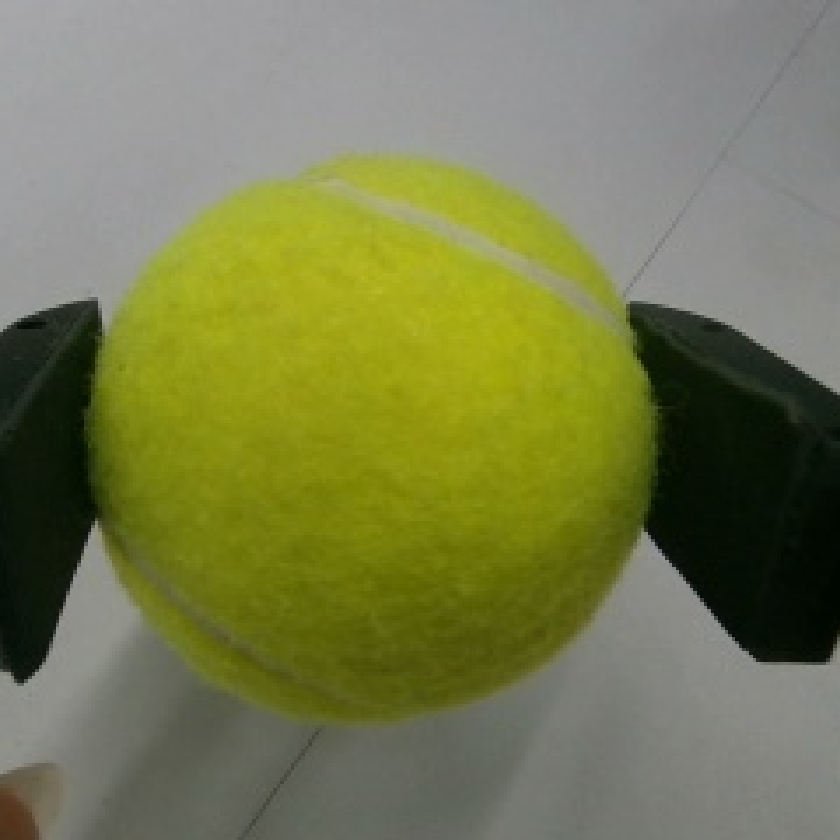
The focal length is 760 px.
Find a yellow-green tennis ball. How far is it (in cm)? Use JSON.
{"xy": [369, 411], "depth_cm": 7.6}
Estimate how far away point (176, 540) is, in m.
0.08
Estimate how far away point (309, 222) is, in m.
0.08
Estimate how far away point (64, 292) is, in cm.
16.8
